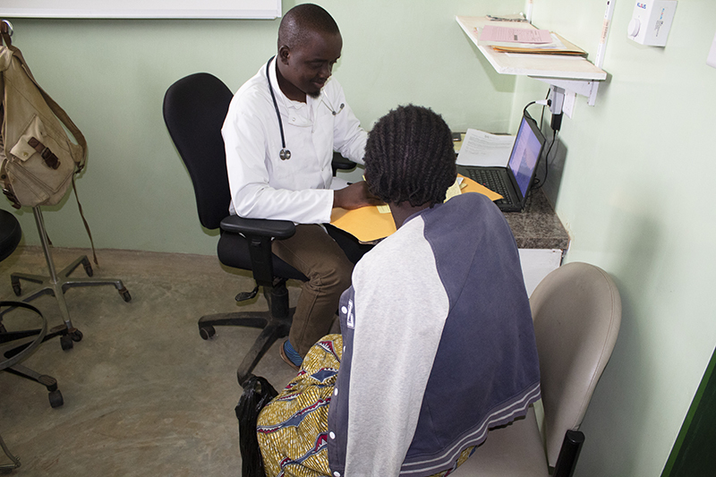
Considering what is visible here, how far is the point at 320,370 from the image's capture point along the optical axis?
1.21 m

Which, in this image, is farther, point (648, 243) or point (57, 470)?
point (57, 470)

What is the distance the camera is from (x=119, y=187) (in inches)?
102

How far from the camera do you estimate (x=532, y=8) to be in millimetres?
1950

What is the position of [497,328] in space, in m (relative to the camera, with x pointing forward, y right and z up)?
(0.90, 0.25, -0.16)

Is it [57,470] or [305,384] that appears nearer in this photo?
[305,384]

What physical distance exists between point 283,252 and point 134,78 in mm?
1242

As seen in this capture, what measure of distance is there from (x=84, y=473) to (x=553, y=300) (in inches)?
60.8

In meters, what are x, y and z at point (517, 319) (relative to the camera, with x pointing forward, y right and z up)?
(0.95, 0.30, -0.15)

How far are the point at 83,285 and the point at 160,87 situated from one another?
1.00m

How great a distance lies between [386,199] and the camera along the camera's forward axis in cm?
101

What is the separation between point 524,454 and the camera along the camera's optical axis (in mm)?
1079

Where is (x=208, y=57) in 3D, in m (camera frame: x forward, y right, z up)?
(2.26, -0.67, 0.81)

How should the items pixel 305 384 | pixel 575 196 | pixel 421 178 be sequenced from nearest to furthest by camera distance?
pixel 421 178, pixel 305 384, pixel 575 196

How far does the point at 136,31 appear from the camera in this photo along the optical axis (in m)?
2.23

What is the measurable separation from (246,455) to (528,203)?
3.71 ft

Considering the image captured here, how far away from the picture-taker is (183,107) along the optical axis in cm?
164

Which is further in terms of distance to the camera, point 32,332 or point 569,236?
point 32,332

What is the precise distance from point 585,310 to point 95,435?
1.66 m

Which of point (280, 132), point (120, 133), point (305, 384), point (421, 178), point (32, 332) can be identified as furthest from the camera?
point (120, 133)

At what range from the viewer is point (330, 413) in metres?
0.97

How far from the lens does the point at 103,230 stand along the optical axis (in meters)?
2.72

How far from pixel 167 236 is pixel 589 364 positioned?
2.31 metres
